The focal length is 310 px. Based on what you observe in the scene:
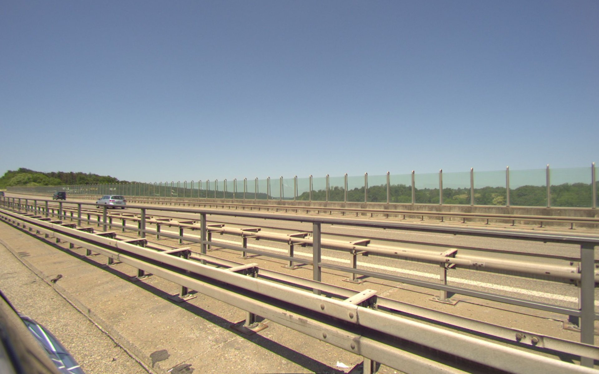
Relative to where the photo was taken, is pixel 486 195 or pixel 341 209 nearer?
pixel 486 195

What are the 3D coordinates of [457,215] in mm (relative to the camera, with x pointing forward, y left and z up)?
(20246, -10601, -1875)

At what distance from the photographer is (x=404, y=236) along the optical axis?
1305cm

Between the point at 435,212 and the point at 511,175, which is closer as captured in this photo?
the point at 511,175

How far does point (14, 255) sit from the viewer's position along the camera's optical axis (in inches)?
286

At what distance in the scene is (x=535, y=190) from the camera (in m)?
18.7

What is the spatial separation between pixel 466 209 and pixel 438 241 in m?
11.5

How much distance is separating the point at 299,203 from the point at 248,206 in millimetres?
7844

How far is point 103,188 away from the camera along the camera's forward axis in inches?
2763

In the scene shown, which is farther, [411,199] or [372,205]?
[372,205]

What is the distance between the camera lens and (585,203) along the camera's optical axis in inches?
676

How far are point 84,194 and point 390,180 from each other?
82007mm

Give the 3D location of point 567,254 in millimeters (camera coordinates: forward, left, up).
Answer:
(8616, -7541, -1851)

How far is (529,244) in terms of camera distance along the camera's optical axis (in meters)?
10.9

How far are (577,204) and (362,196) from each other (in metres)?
13.4

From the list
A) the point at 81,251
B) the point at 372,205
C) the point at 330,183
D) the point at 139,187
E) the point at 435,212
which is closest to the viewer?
the point at 81,251

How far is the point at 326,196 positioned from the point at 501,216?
1387 centimetres

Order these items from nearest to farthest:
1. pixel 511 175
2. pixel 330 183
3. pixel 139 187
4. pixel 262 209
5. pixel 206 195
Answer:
pixel 511 175, pixel 330 183, pixel 262 209, pixel 206 195, pixel 139 187

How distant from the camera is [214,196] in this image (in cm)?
4059

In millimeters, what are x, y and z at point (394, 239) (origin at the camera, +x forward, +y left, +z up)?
(11703, -3737, -1968)

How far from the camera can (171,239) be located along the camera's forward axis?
32.4ft

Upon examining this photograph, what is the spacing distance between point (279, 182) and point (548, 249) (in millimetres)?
25111

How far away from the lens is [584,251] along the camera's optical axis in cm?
954
